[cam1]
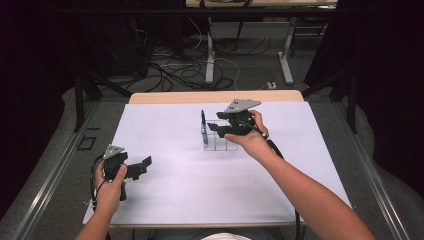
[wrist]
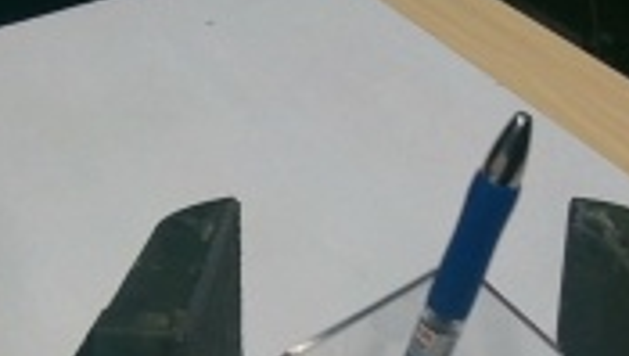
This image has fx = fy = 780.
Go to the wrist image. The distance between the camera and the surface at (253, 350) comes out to 0.304 m.
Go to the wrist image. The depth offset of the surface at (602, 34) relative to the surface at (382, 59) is 1.211 m.
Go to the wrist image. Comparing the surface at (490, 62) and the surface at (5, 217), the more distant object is the surface at (490, 62).
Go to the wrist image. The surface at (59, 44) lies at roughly 0.457 m from the camera.
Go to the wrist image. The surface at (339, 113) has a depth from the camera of 0.416 m.
